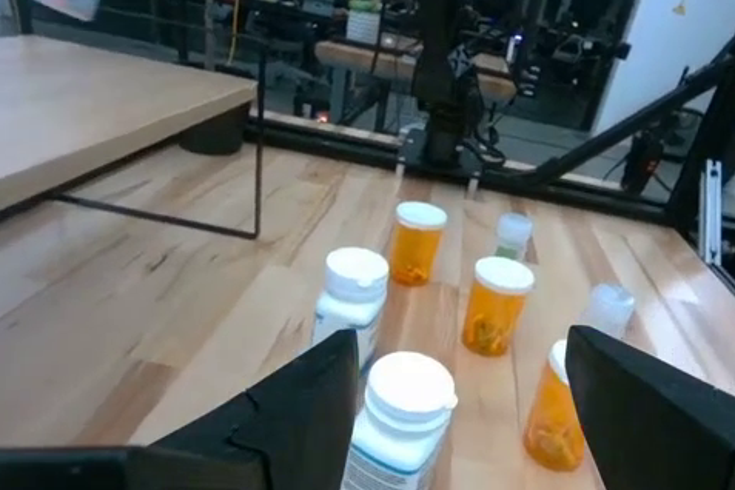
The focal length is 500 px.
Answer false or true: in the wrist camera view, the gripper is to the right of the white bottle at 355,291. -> True.
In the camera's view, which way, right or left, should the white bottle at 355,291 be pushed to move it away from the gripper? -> Left.
